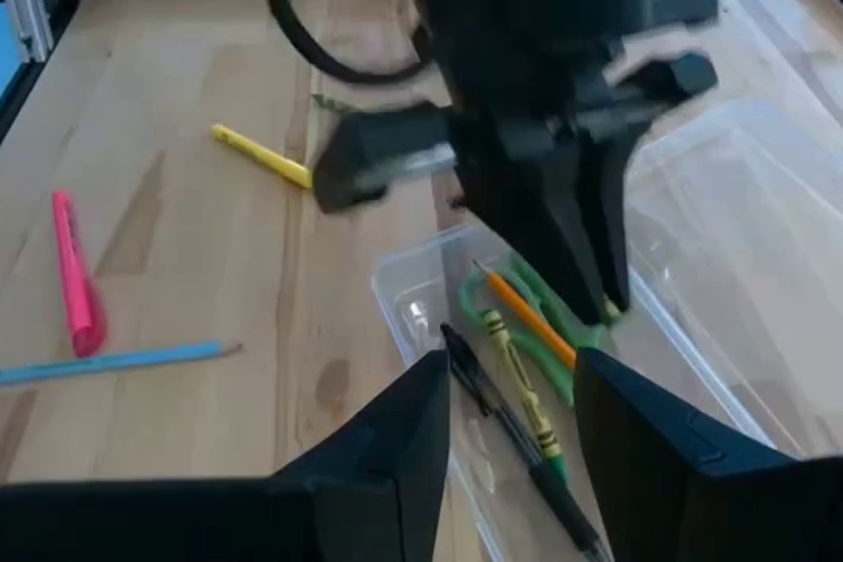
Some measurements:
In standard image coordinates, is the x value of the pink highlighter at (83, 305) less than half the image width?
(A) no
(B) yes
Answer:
B
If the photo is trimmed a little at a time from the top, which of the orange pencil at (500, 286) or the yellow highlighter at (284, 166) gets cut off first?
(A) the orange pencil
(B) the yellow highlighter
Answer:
B
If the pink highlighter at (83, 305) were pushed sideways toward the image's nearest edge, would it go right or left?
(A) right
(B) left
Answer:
B
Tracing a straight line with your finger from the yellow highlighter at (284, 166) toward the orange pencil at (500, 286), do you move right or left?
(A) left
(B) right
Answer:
B
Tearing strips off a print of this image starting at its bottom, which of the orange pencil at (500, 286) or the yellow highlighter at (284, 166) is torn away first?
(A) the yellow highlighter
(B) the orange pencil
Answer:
B
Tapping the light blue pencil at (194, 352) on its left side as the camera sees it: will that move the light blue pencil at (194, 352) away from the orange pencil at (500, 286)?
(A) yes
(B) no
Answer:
B
